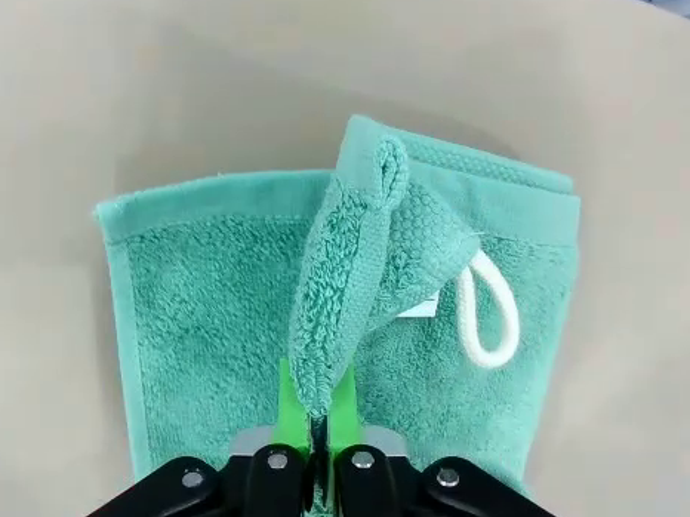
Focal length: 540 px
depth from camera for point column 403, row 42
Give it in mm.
189 millimeters
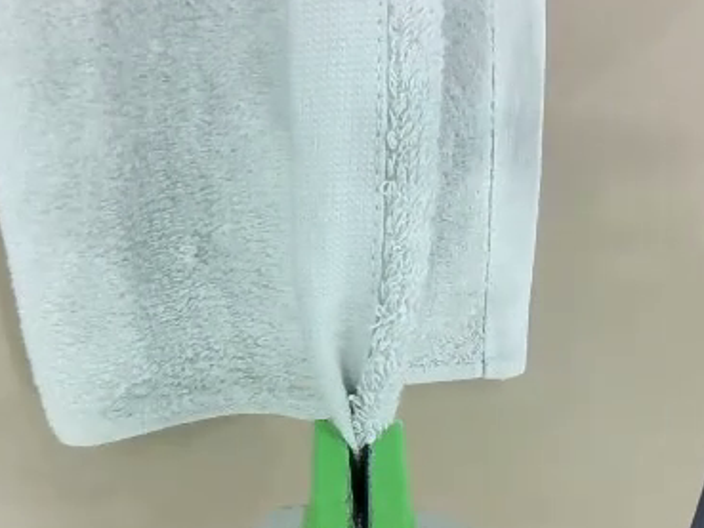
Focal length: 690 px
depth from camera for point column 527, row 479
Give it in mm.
254 millimeters
